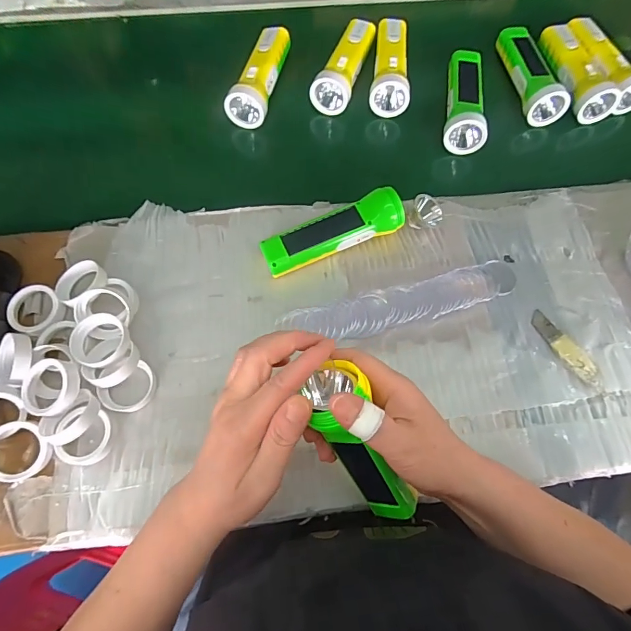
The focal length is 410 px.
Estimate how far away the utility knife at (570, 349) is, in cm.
45.8
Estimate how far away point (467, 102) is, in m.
0.53
